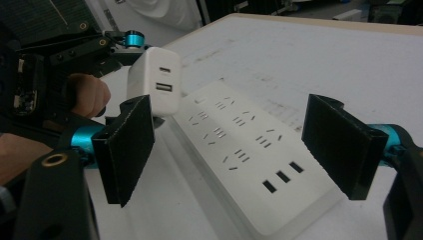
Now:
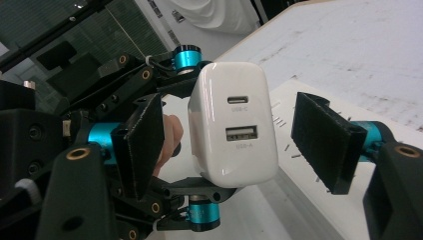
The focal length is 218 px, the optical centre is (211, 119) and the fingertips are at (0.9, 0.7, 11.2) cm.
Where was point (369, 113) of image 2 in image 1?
[269, 115]
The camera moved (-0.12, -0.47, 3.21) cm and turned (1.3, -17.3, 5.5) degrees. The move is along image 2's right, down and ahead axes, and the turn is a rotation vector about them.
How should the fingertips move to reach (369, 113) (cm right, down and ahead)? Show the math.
In image 1: (269, 115)
Lens distortion: small, but the point shifts too little to triangulate reliably
Depth: about 17.4 cm
Right of the camera: about 12.8 cm
Down from the camera: about -0.5 cm
Offset = (right, down, depth) - fingertips = (12.8, -0.5, 17.4) - (0.9, 0.7, 11.2) = (11.9, -1.2, 6.2) cm
Between the fingers? no
